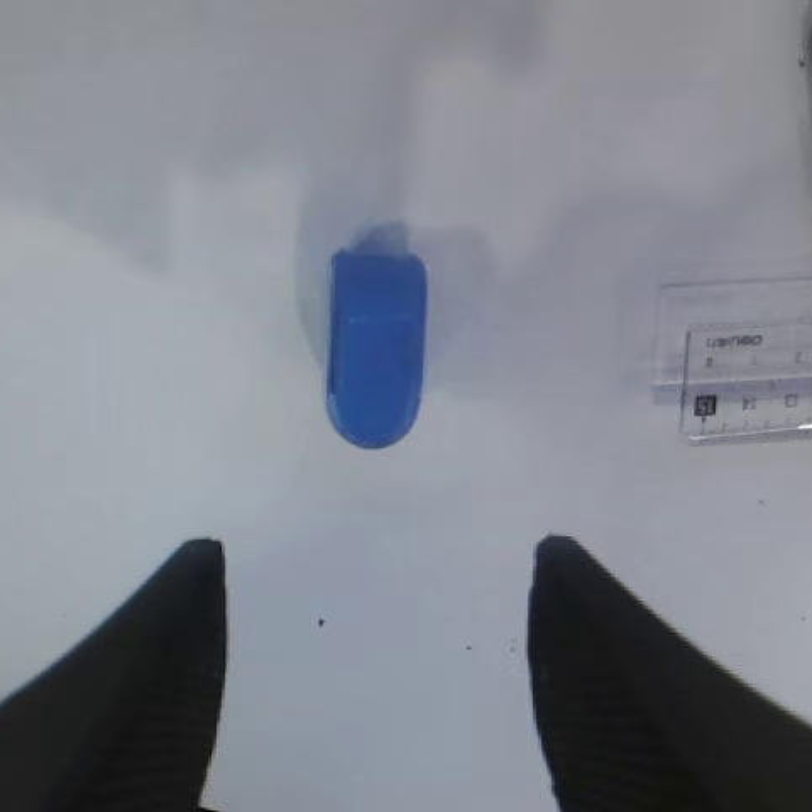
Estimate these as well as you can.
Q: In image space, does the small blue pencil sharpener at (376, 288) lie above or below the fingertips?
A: above
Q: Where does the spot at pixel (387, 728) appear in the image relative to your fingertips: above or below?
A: below
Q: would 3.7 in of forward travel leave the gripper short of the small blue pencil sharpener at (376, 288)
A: no
